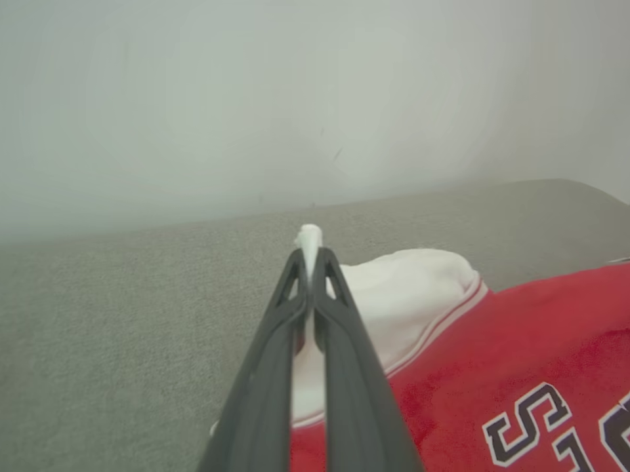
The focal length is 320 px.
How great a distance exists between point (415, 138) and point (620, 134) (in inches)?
24.53

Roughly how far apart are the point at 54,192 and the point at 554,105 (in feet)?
2.75

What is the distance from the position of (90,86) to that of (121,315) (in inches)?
10.10

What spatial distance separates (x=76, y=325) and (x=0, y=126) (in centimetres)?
25.9

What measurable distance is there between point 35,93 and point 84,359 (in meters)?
0.29

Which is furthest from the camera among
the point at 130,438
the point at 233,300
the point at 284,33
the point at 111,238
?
the point at 284,33

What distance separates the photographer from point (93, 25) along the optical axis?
298mm

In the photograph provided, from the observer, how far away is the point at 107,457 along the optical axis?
147 mm

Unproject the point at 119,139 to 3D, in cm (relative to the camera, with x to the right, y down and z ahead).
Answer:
(-22.7, -11.2, 36.1)

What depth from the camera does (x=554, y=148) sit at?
2.293 feet

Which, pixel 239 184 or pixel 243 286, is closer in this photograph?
pixel 243 286

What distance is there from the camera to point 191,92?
36.6 centimetres

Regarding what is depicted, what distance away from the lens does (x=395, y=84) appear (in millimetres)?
466

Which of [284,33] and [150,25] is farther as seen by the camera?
[284,33]

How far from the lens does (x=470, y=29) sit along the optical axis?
46.5 centimetres

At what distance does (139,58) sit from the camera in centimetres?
32.8

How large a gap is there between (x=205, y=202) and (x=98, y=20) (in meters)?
0.23

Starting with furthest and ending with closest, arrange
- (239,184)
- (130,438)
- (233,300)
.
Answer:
(239,184), (233,300), (130,438)

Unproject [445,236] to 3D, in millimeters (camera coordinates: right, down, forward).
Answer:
(157, 1, 389)

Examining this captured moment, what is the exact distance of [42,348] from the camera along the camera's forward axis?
0.19 meters

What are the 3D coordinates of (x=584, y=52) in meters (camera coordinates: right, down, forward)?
(0.485, -0.332, 0.576)

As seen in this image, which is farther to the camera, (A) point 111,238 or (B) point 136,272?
(A) point 111,238

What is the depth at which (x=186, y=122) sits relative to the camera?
38.2 cm
